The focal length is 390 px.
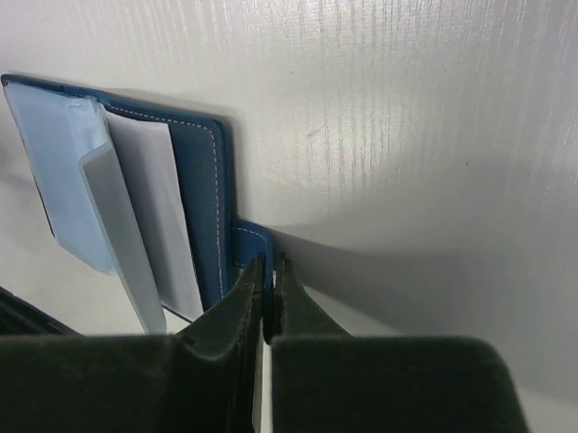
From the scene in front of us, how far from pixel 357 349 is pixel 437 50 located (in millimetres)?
82

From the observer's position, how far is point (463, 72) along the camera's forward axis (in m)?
0.090

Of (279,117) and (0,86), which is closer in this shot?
(279,117)

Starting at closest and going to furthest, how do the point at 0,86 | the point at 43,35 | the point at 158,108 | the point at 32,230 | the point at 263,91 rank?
1. the point at 263,91
2. the point at 158,108
3. the point at 43,35
4. the point at 0,86
5. the point at 32,230

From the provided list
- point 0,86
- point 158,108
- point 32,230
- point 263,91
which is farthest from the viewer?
point 32,230

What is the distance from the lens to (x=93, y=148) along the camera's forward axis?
0.554ft

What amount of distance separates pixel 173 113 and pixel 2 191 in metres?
0.223

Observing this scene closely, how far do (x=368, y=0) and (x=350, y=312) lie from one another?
0.101 meters

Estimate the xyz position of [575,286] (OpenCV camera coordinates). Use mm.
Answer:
(72, 18, 96)

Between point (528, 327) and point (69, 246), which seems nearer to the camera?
point (528, 327)

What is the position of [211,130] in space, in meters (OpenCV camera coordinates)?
(-0.027, -0.030, 0.133)

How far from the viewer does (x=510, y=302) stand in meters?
0.106

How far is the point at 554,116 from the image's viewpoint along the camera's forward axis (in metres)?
0.083

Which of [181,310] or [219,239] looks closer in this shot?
[219,239]

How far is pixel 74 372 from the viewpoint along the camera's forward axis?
0.032 metres

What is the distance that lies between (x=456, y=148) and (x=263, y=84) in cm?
6.1

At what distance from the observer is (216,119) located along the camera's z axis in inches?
5.42

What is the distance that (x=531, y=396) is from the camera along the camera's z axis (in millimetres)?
115

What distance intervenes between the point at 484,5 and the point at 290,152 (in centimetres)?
6.5

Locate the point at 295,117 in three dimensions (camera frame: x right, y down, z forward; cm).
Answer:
(0.2, -3.1, 12.0)

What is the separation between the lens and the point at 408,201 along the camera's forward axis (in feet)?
0.364

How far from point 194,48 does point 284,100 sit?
0.128 feet

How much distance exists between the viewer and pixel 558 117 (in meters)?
0.083
